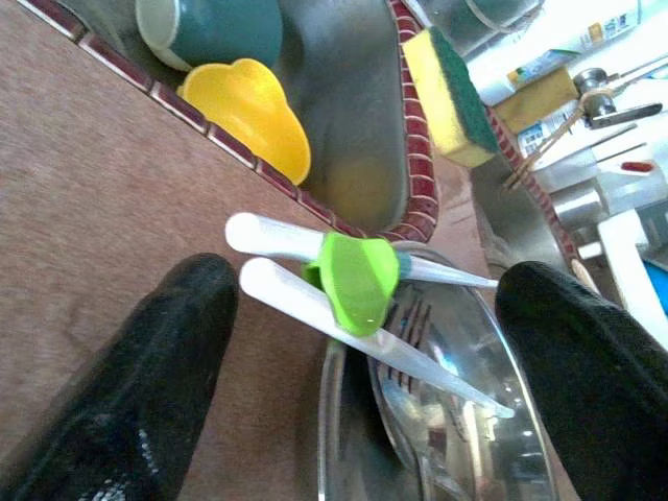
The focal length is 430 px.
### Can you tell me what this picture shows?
Two dark gripper fingers are near a pair of pale sticks joined by a green clip, resting over a metal bowl of cutlery beside a tile-edged kitchen sink.

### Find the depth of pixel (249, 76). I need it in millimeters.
~333 millimetres

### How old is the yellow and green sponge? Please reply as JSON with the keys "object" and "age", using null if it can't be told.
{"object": "yellow and green sponge", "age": null}

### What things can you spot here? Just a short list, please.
Sink, metal bowl, forks, clipped sticks, sponge, yellow cup-like dish, bottles

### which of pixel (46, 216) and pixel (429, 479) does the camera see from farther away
Pixel (429, 479)

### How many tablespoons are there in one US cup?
There are 16 tablespoons in one US cup.

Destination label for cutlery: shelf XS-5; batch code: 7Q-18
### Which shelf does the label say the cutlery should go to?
The cutlery should go to shelf XS-5.

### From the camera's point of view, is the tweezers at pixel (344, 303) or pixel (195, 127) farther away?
Pixel (195, 127)

